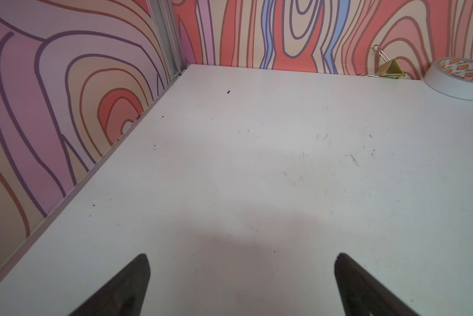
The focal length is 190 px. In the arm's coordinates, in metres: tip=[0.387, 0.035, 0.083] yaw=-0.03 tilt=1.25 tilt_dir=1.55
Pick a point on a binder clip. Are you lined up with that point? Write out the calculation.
Binder clip: pixel (392, 68)
Going straight down, the gripper lands at: (243, 298)
Gap right in the picture ≈ 0.273 m
Gap up in the picture ≈ 0.319 m
Picture right, in the arm's axes = (cos(yaw), sin(yaw)) = (cos(-0.03), sin(-0.03)) = (1.000, -0.030)
Picture up, in the arm's axes = (-sin(yaw), cos(yaw)) = (0.030, 1.000)
Move = gap right * picture right + gap up * picture up = 0.273 * (1.000, -0.030) + 0.319 * (0.030, 1.000) = (0.283, 0.311) m
New position = tip + move = (0.387, 0.035) + (0.283, 0.311) = (0.670, 0.346) m
Length of the move = sqrt(0.283^2 + 0.311^2) = 0.420 m
Lined up (within 0.02 m)? 0.420 >= 0.02, so no
